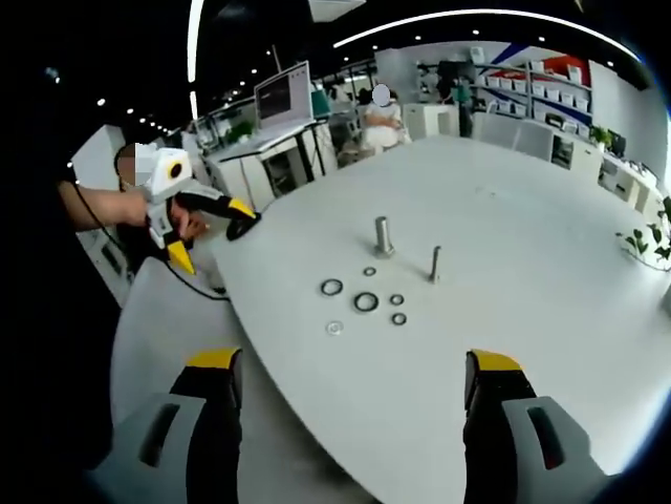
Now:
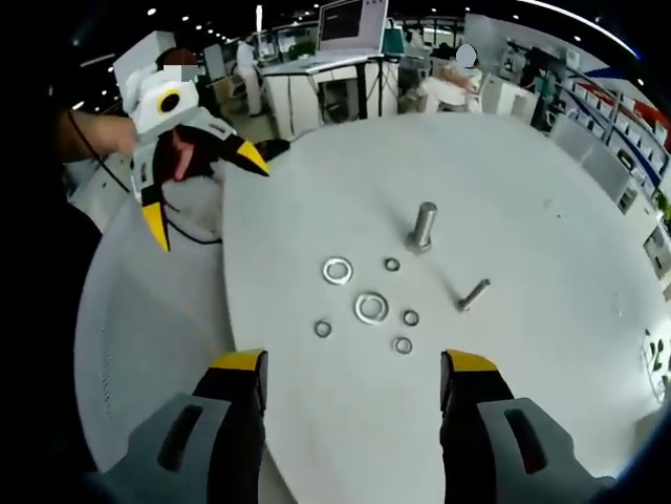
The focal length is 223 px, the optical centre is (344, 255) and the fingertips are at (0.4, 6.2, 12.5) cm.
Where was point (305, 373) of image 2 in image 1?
[330, 364]
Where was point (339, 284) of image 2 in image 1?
[335, 296]
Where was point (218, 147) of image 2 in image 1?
[212, 206]
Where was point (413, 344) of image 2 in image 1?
[406, 316]
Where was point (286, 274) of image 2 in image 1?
[292, 302]
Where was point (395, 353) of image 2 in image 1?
[393, 326]
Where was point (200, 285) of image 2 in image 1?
[220, 330]
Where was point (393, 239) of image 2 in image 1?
[365, 254]
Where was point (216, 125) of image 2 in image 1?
[208, 190]
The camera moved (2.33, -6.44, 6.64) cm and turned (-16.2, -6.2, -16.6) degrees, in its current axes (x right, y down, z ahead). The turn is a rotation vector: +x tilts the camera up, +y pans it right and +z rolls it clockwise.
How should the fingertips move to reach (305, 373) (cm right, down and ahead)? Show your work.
Same point in image 1: (330, 364)
Lens distortion: large, but it mostly cancels out here
With the camera's turn undone = (330, 364) rotated by (16.2, 6.2, 16.6) degrees = (335, 290)
Disparity in y = 290 - 373 = -83 px
Pixels from centre = 290 - 255 = 35 px
Depth = (focal length · move down - pixels from centre · move ahead) / disparity = (223 · (-6.44) - 35 · 6.64) / (-83) = (-1436.12 - 232.4) / (-83) = -1668.52 / (-83) = 20.1 cm
Right of the camera ≈ -3.9 cm
Down from the camera ≈ 11.9 cm
From the fingertips = (right, down, depth) - fingertips = (-3.9, 11.9, 20.1) - (0.4, 6.2, 12.5) = (-4.3, 5.7, 7.6) cm
Between the fingers? no
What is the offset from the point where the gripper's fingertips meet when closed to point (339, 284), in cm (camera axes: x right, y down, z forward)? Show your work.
Same point in image 1: (335, 296)
Lens distortion: small
With the camera's turn undone = (335, 296) rotated by (16.2, 6.2, 16.6) degrees = (357, 232)
Disparity in y = 232 - 284 = -52 px
Pixels from centre = 232 - 255 = -23 px
Depth = (focal length · move down - pixels from centre · move ahead) / disparity = (223 · (-6.44) - (-23) · 6.64) / (-52) = (-1436.12 - (-152.72)) / (-52) = -1283.4 / (-52) = 24.7 cm
Right of the camera = (x - centre x) · depth / focal length = (339 - 344) · 24.7 / 223 = -0.6 cm
Down from the camera = (y - centre y) · depth / focal length = (284 - 255) · 24.7 / 223 = 3.2 cm
From the fingertips = (right, down, depth) - fingertips = (-0.6, 3.2, 24.7) - (0.4, 6.2, 12.5) = (-1.0, -3.0, 12.2) cm
Between the fingers? no
